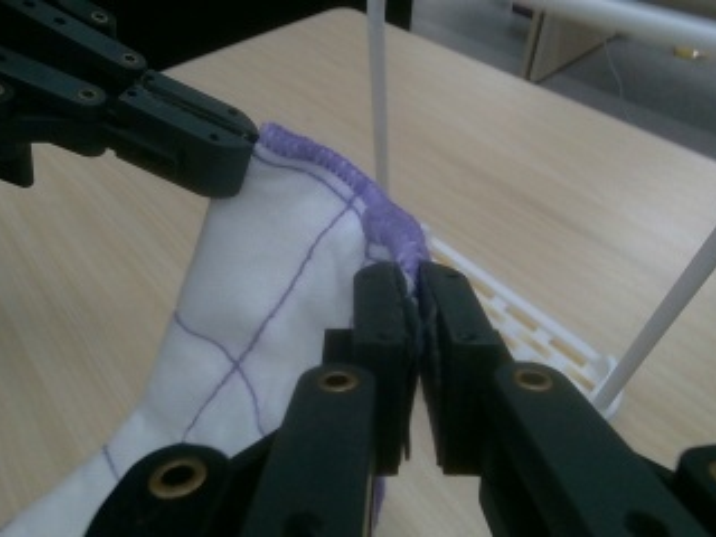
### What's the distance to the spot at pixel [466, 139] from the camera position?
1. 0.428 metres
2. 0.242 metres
1

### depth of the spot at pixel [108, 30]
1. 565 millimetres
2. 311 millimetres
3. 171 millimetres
3

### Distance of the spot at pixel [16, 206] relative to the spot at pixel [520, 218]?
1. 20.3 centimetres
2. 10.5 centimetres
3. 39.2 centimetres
3

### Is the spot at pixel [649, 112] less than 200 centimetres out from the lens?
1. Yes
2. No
1

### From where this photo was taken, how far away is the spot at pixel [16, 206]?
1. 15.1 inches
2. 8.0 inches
1

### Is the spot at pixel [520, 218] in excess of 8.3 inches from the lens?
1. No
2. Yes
2

